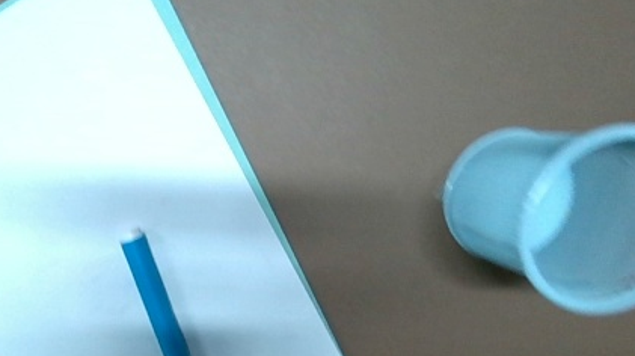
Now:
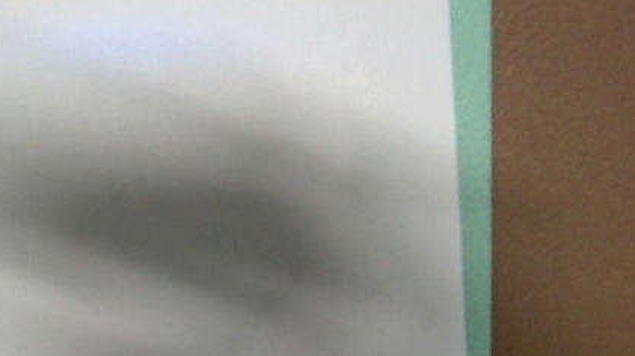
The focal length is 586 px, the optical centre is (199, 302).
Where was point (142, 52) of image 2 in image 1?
[57, 73]
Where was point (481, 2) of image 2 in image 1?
[169, 8]
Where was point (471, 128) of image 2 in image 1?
[187, 54]
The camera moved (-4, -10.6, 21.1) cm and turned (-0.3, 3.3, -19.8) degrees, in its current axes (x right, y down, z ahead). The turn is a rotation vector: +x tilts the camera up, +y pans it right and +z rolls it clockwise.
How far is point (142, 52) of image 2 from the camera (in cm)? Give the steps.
Same point in image 1: (57, 73)
Lens distortion: small
Without the rotation = (57, 73) rotated by (0.3, -3.3, 19.8) degrees = (109, 26)
Disparity in x = 109 - 142 = -33 px
Pixels from centre = 109 - 199 = -90 px
Depth = (focal length * move right - pixels from centre * move ahead) / disparity = (586 * (-4) - (-90) * 21.1) / (-33) = (-2344 - (-1899)) / (-33) = -445 / (-33) = 13.5 cm
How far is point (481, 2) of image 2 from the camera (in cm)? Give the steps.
Same point in image 1: (169, 8)
Lens distortion: small
Without the rotation = (169, 8) rotated by (0.3, -3.3, 19.8) degrees = (238, 6)
Disparity in x = 238 - 481 = -243 px
Pixels from centre = 238 - 199 = 39 px
Depth = (focal length * move right - pixels from centre * move ahead) / disparity = (586 * (-4) - 39 * 21.1) / (-243) = (-2344 - 822.9) / (-243) = -3166.9 / (-243) = 13.0 cm
